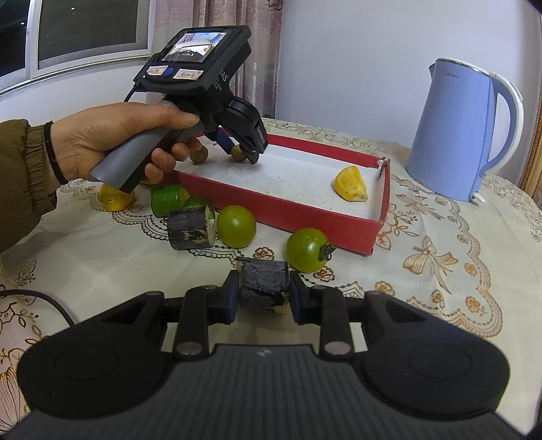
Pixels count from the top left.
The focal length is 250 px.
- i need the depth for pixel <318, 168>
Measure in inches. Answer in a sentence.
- The distance from the camera to pixel <318, 168> is 14.5 in.
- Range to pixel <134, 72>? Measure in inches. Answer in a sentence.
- The z-distance from the camera to pixel <134, 72> is 36.0 in.
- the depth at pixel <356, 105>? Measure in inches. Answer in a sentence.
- In this image, the depth of pixel <356, 105> is roughly 41.0 in.
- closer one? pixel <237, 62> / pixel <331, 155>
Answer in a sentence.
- For pixel <237, 62> versus pixel <331, 155>, closer to the camera is pixel <237, 62>.
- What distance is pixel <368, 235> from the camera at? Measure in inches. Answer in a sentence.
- Measured from the camera, pixel <368, 235> is 7.8 in away.
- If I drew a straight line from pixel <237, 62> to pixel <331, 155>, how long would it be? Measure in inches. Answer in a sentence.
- As the crow flies, pixel <237, 62> to pixel <331, 155> is 8.4 in.
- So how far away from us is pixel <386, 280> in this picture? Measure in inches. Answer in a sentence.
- The camera is separated from pixel <386, 280> by 7.5 in.
